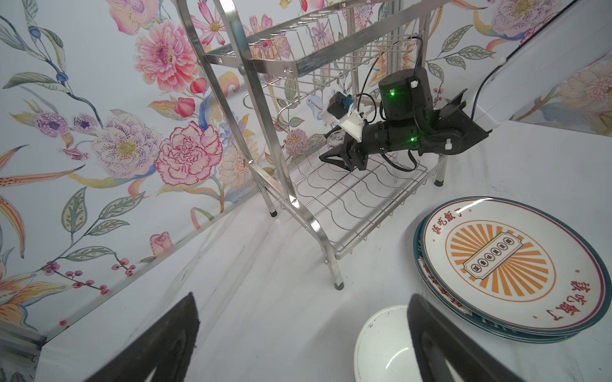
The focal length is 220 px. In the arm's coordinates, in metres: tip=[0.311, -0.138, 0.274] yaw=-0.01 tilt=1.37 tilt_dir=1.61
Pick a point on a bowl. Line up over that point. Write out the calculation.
Bowl: at (380, 343)
Spot straight below the gripper: below the image
Offset right in the image ≈ 0.044 m
Offset up in the image ≈ 0.042 m
Image right, in the arm's axes = (cos(yaw), sin(yaw)) = (cos(-0.01), sin(-0.01)) = (1.000, -0.010)
Image up, in the arm's axes = (-sin(yaw), cos(yaw)) = (0.010, 1.000)
Move = offset right * image right + offset up * image up = 0.044 * (1.000, -0.010) + 0.042 * (0.010, 1.000) = (0.044, 0.042) m
New position = tip + move = (0.311, -0.138) + (0.044, 0.042) = (0.355, -0.096) m
Distance to move = sqrt(0.044^2 + 0.042^2) = 0.061 m
Lined up to begin with (within 0.02 m)? 0.061 >= 0.02, so no
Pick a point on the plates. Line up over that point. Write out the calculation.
Plates: at (430, 276)
Spot straight below the gripper: below the image
Offset right in the image ≈ 0.140 m
Offset up in the image ≈ 0.127 m
Image right, in the arm's axes = (cos(yaw), sin(yaw)) = (cos(-0.01), sin(-0.01)) = (1.000, -0.010)
Image up, in the arm's axes = (-sin(yaw), cos(yaw)) = (0.010, 1.000)
Move = offset right * image right + offset up * image up = 0.140 * (1.000, -0.010) + 0.127 * (0.010, 1.000) = (0.141, 0.126) m
New position = tip + move = (0.311, -0.138) + (0.141, 0.126) = (0.452, -0.012) m
Distance to move = sqrt(0.141^2 + 0.126^2) = 0.189 m
Lined up to begin with (within 0.02 m)? 0.189 >= 0.02, so no
